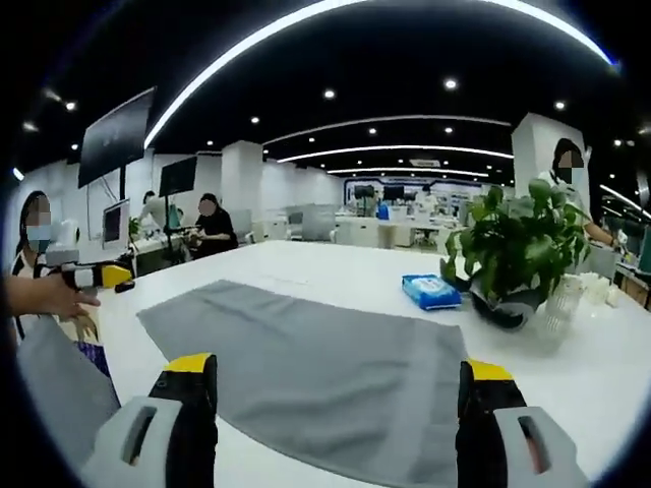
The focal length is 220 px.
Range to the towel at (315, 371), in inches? 11.0 inches
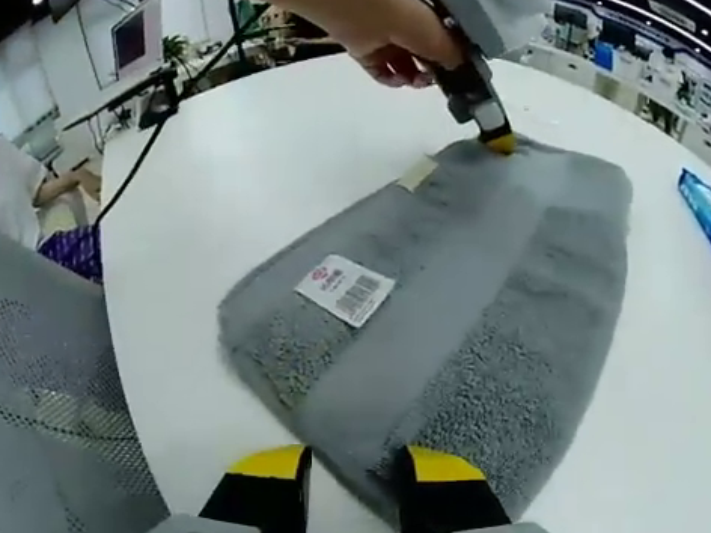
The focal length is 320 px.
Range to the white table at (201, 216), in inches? 9.9 inches
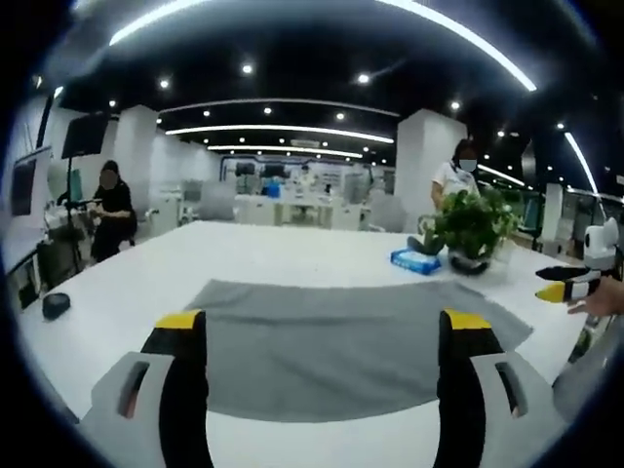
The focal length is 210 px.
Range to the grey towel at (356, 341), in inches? 11.7 inches
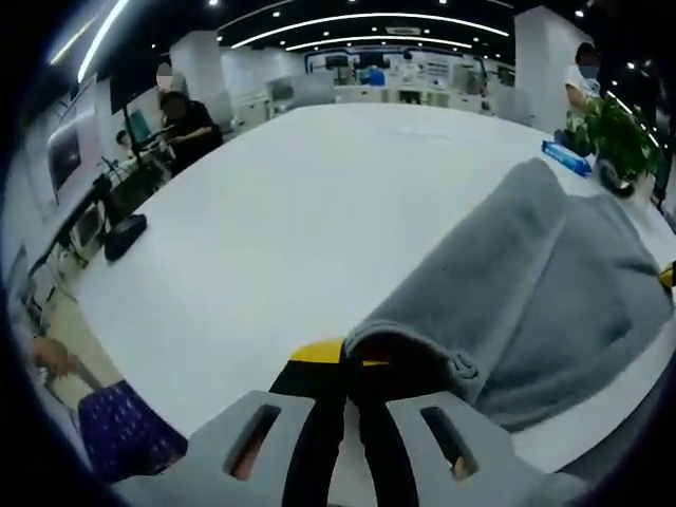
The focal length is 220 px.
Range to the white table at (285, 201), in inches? 10.5 inches
